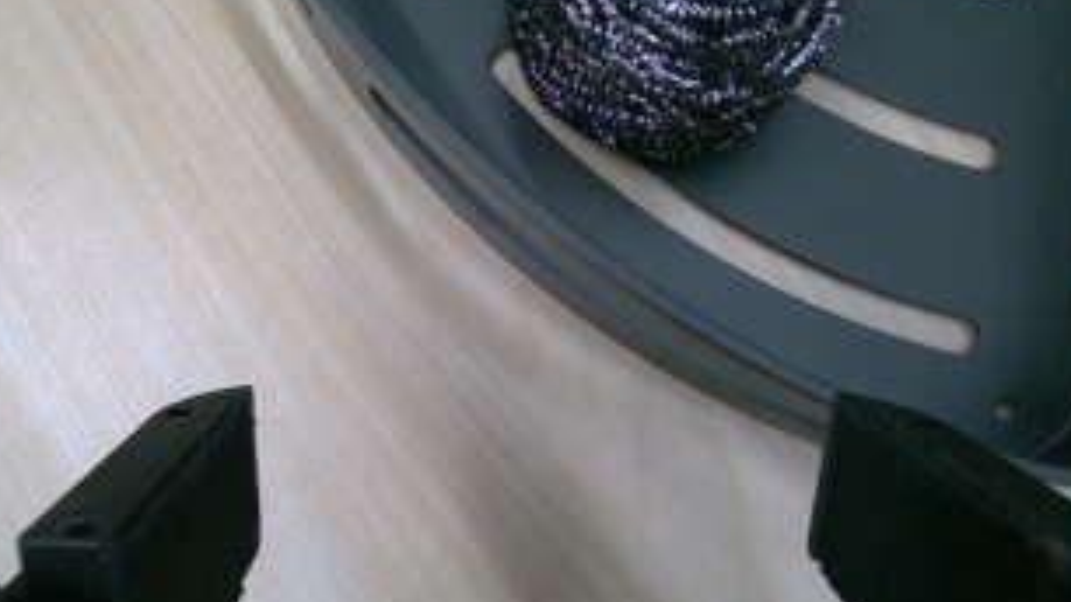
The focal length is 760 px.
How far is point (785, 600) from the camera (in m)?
0.156
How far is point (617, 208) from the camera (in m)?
0.164
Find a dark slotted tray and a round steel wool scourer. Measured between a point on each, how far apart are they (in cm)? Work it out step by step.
Dark slotted tray: pixel (1048, 246), depth: about 16.0 cm
Round steel wool scourer: pixel (670, 43), depth: about 13.0 cm
Offset across the image: about 9.3 cm
Depth offset = 16.0 - 13.0 = 3.0 cm
Total distance = sqrt(offset across the image^2 + depth offset^2) = sqrt(9.3^2 + 3.0^2) = 9.8 cm
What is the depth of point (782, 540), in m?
0.157
